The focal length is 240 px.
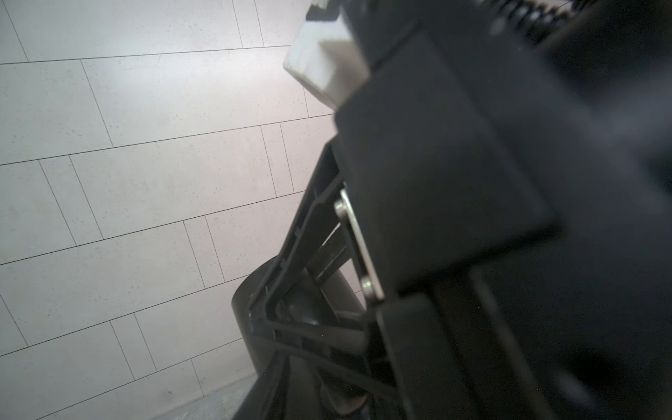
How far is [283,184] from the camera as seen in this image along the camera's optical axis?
48.1 cm

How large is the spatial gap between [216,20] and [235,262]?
0.404 meters

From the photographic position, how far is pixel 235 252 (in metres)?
0.473

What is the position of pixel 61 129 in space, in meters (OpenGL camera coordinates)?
(-0.404, 0.136, -0.359)

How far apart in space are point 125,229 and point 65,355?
23.0cm

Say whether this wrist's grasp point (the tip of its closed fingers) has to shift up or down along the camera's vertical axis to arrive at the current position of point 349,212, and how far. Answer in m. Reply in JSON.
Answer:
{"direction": "up", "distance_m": 0.053}

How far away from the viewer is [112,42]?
1.184ft

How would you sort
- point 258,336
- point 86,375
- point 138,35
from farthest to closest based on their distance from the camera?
1. point 86,375
2. point 138,35
3. point 258,336

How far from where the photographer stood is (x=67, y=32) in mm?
343

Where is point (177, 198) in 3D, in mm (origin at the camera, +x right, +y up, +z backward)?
(-267, 43, -424)

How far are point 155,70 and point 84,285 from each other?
1.174 ft

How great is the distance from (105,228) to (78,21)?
292 millimetres

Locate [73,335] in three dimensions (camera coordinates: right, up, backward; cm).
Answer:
(-43.5, -18.0, -40.4)

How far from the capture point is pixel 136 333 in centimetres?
43.5

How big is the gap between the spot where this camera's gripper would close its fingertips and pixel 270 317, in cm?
2.6

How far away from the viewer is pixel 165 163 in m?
0.409

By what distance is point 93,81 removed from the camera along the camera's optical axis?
361mm

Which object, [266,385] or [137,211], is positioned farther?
[137,211]

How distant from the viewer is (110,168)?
38.6cm

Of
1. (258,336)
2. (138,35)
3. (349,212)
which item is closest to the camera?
(349,212)

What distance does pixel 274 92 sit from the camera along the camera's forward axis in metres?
0.447

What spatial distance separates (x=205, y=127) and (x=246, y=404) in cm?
45.5

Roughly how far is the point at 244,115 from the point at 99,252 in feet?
1.091

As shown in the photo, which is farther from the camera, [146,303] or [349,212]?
[146,303]

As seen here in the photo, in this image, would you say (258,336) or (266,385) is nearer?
(266,385)

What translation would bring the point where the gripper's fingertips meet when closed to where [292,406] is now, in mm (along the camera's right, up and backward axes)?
(-13, -24, -9)

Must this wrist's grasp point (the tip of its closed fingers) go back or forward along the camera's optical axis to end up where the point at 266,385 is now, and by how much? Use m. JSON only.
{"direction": "back", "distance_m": 0.024}
